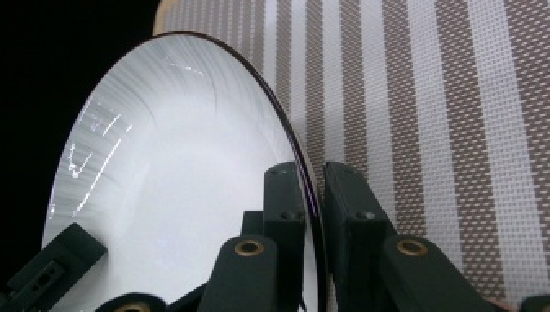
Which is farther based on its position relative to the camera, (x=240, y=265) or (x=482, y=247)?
(x=482, y=247)

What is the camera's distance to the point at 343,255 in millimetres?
76

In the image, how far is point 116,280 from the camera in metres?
0.185

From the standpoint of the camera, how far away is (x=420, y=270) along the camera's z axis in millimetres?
62

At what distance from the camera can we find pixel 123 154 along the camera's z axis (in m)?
0.198

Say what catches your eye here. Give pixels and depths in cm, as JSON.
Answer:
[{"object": "mat", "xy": [465, 98], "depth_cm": 12.2}, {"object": "plate", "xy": [181, 164], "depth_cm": 17.9}]

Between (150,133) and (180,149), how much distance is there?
0.074 feet

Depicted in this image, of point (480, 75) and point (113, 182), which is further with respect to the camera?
point (113, 182)

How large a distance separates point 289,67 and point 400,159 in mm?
86

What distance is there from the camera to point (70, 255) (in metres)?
0.176

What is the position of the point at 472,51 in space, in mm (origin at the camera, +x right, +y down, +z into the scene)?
(69, -37, 124)

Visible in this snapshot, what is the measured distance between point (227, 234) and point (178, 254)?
0.036m

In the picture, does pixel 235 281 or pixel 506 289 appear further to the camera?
pixel 506 289

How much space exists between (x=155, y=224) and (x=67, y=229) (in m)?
0.046

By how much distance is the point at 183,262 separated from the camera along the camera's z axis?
162mm

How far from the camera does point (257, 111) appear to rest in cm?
14.3

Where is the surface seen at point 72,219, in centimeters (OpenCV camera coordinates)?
(-11.4, 3.6, 19.9)

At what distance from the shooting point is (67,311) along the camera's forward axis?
183mm
